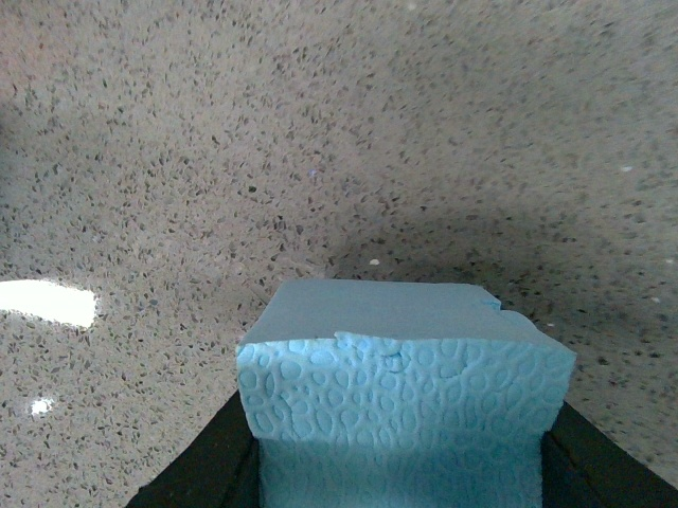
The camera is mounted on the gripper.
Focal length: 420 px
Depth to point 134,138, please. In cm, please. 17.0 cm
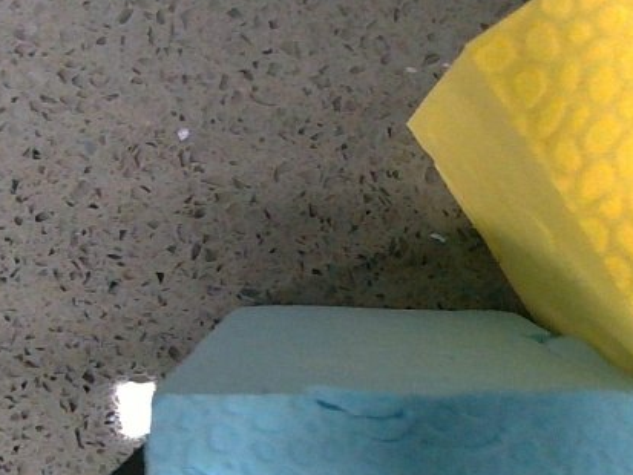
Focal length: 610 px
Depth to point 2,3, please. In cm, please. 12.6 cm
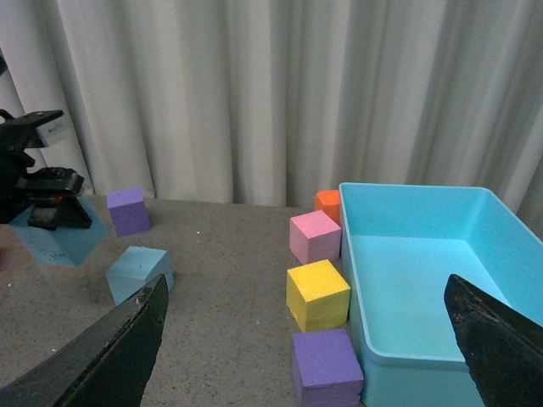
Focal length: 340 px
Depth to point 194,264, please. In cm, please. 53.7 cm
